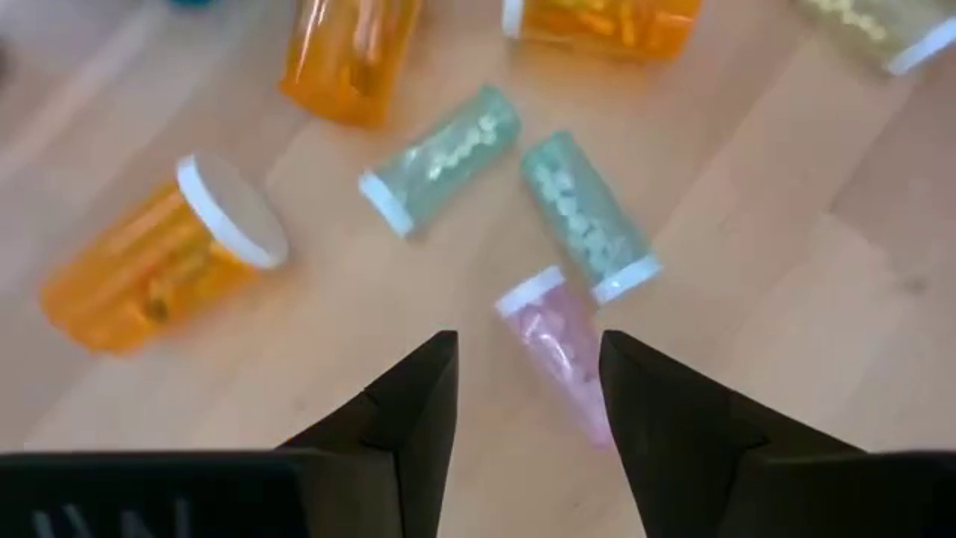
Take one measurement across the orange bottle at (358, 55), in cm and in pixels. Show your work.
True size ≈ 3.9 cm
Endpoints: (291, 38), (401, 66)
Apparent size = sqrt((401 - 291)^2 + (66 - 38)^2) = 114 px
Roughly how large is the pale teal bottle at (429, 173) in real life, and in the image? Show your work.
True size ≈ 6.3 cm
Endpoints: (379, 210), (514, 112)
Apparent size = sqrt((514 - 379)^2 + (210 - 112)^2) = 167 px
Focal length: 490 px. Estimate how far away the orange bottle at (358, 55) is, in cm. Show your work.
Depth = focal length * true size / apparent size = 490 * 3.9 / 114 = 16.8 cm
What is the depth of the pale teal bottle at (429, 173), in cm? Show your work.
Depth = focal length * true size / apparent size = 490 * 6.3 / 167 = 18.5 cm
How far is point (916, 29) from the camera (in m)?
0.188
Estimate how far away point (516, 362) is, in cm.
18.8
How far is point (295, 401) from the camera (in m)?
0.185
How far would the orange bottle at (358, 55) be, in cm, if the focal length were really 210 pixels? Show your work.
Depth = focal length * true size / apparent size = 210 * 3.9 / 114 = 7.2 cm
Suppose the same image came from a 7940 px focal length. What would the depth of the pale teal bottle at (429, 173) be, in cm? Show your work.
Depth = focal length * true size / apparent size = 7940 * 6.3 / 167 = 299.5 cm
